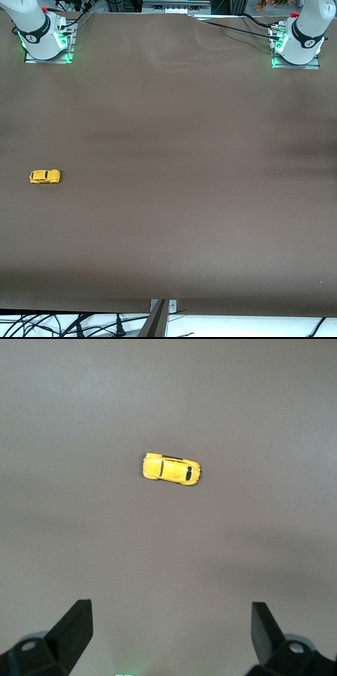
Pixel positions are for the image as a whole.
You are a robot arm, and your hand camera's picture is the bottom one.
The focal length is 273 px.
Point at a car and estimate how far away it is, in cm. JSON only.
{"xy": [171, 469], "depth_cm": 48.7}
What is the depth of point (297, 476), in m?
0.523
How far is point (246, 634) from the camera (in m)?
0.597
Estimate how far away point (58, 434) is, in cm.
51.6
